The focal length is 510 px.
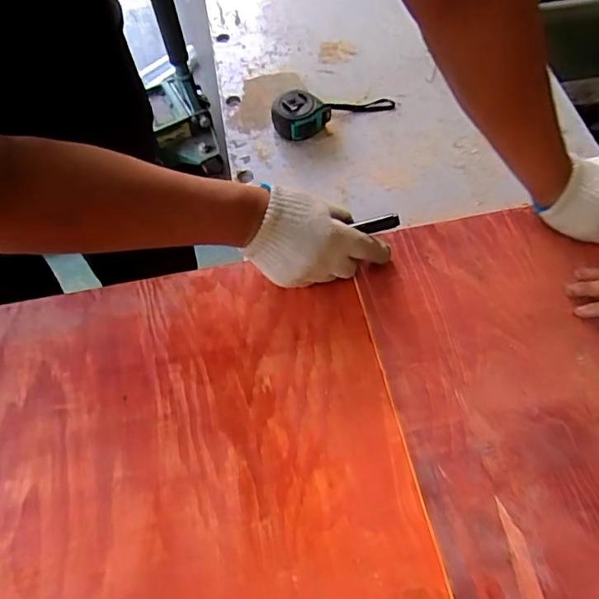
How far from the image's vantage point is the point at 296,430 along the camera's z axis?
488 mm

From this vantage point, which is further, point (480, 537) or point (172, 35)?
point (172, 35)

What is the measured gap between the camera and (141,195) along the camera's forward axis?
16.98 inches

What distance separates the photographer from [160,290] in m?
0.560

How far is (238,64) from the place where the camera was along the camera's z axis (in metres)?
0.775

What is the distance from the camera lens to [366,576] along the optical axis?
0.425m

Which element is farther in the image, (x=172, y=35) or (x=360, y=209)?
(x=172, y=35)

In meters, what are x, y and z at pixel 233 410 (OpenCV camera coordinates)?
(-0.064, 0.108, 0.493)

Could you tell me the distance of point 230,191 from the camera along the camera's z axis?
1.578ft

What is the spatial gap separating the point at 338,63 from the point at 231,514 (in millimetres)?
660

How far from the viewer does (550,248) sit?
1.881ft

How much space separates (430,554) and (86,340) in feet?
1.282

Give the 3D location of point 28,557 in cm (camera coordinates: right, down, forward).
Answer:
(-23.2, 22.1, 43.3)

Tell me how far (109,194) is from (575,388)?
47.0 centimetres

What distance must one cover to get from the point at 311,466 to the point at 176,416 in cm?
13.8

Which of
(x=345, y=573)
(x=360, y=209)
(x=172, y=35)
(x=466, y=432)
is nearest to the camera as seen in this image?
(x=345, y=573)

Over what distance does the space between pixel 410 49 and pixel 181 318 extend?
1.883 ft

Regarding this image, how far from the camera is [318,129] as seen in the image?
0.698 m

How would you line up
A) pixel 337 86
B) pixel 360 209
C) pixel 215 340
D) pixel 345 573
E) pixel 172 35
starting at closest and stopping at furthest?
pixel 345 573
pixel 215 340
pixel 360 209
pixel 337 86
pixel 172 35

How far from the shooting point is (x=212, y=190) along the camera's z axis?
0.470 meters

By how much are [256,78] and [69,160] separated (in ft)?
1.458

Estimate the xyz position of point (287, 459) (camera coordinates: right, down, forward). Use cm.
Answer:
(-1.1, 15.0, 47.3)

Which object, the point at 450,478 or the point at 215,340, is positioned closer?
the point at 450,478
